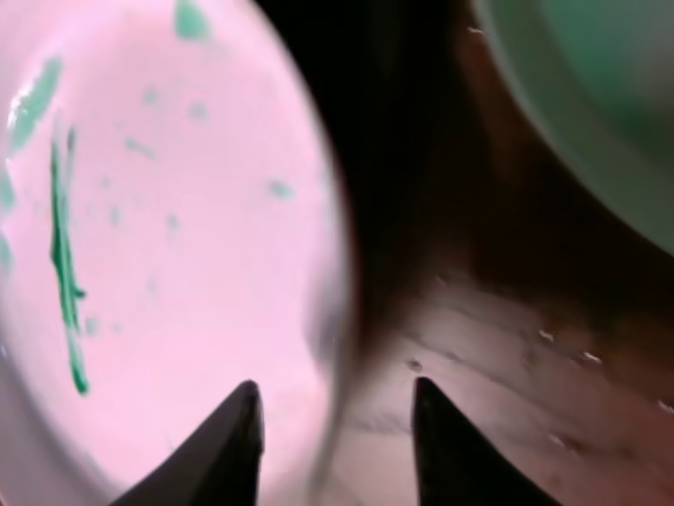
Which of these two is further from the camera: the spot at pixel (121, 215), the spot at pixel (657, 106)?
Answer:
The spot at pixel (121, 215) lies farther out.
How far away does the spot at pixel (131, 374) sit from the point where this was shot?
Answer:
16.9cm from the camera.
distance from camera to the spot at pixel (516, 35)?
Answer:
I'd estimate 10.3cm.
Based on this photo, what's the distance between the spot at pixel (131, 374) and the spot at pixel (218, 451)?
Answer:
Best guess: 12.1cm.
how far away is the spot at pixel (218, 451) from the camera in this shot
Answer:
The depth is 6.5cm.
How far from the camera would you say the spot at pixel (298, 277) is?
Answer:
13.4cm from the camera.
